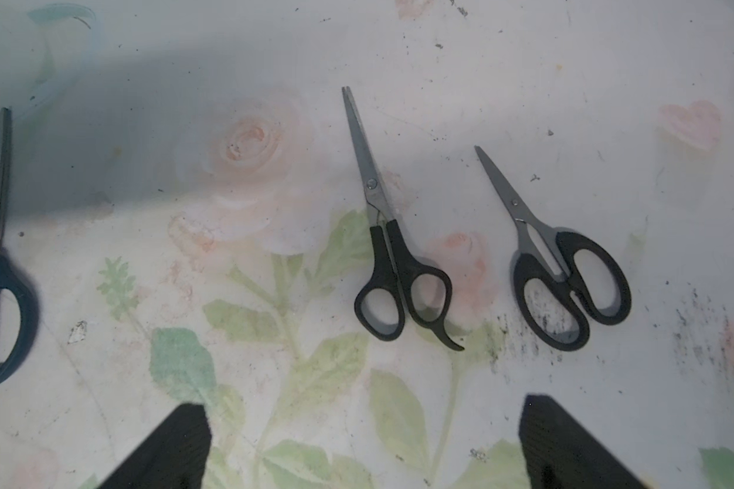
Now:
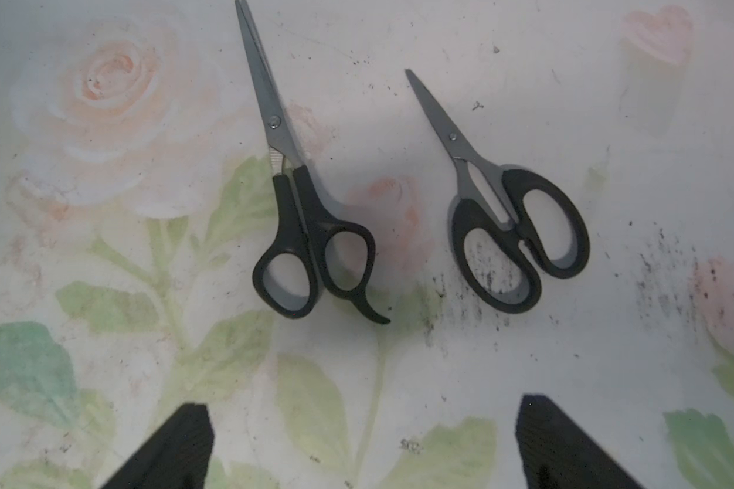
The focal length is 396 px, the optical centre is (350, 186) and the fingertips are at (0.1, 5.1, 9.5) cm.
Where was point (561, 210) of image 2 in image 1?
[606, 268]
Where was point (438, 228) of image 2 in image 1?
[502, 276]
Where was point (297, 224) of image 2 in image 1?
[389, 266]
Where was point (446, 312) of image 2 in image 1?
[508, 346]
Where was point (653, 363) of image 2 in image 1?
[689, 404]
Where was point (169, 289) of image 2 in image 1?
[288, 311]
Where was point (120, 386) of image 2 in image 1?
[249, 384]
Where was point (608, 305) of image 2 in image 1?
[648, 350]
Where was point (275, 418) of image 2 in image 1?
[369, 421]
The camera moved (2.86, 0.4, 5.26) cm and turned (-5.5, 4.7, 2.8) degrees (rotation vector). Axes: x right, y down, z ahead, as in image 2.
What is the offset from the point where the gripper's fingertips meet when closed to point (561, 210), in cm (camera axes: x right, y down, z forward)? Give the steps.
In image 1: (606, 268)
Lens distortion: small
With the camera's turn undone = (606, 268) rotated by (5.5, -4.7, -2.8) degrees = (562, 215)
Disparity in y = 215 − 210 = 5 px, too small to triangulate
Estimated depth ≈ 18.5 cm
Right of the camera = (x − centre x) × depth ÷ focal length = (561 − 350) × 18.5 ÷ 396 = 9.9 cm
Down from the camera = (y − centre y) × depth ÷ focal length = (210 − 186) × 18.5 ÷ 396 = 1.1 cm
Offset = (right, down, depth) − fingertips = (9.9, 1.1, 18.5) − (0.1, 5.1, 9.5) = (9.8, -4.0, 9.0) cm
Between the fingers? no
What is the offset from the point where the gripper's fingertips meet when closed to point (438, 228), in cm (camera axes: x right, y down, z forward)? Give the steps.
In image 1: (502, 276)
Lens distortion: small
With the camera's turn undone = (502, 276) rotated by (5.5, -4.7, -2.8) degrees = (467, 228)
Disparity in x = 467 − 438 = 29 px
Pixels from centre = 467 − 350 = 117 px
Depth = (focal length × move right − pixels from centre × move ahead) ÷ disparity = (396 × 2.86 − 117 × 5.26) ÷ 29 = (1132.56 − 615.42) ÷ 29 = 517.14 ÷ 29 = 17.8 cm
Right of the camera = (x − centre x) × depth ÷ focal length = (438 − 350) × 17.8 ÷ 396 = 4.0 cm
Down from the camera = (y − centre y) × depth ÷ focal length = (228 − 186) × 17.8 ÷ 396 = 1.9 cm
Offset = (right, down, depth) − fingertips = (4.0, 1.9, 17.8) − (0.1, 5.1, 9.5) = (3.9, -3.2, 8.3) cm
Between the fingers? no
